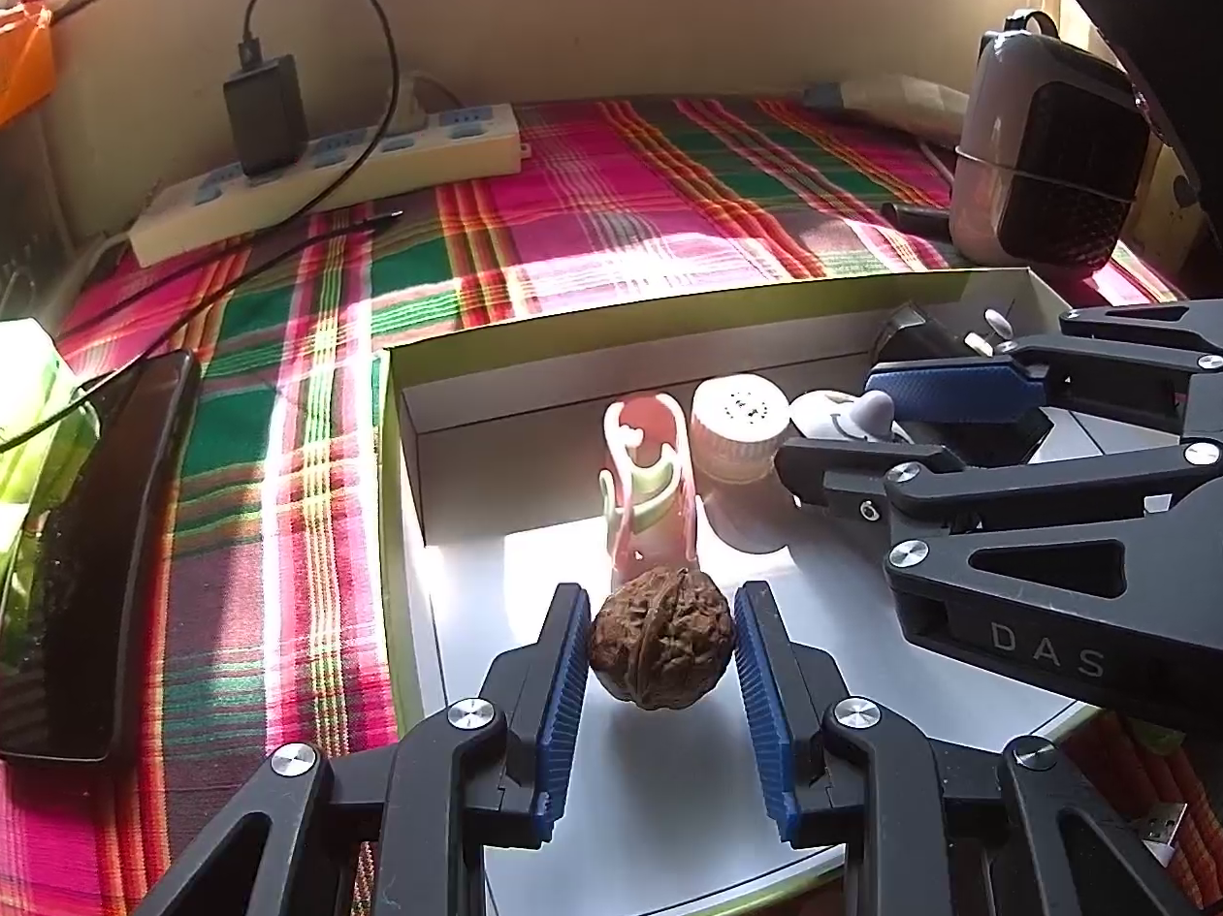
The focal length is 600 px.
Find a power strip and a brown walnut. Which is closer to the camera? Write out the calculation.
Power strip: pixel (459, 144), depth ≈ 28.9 cm
Brown walnut: pixel (663, 635), depth ≈ 10.9 cm
Compare the depths: 10.9 < 28.9
Closer to the camera: brown walnut
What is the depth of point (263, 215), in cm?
26.8
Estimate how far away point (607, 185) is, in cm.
30.5
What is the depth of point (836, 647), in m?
0.138
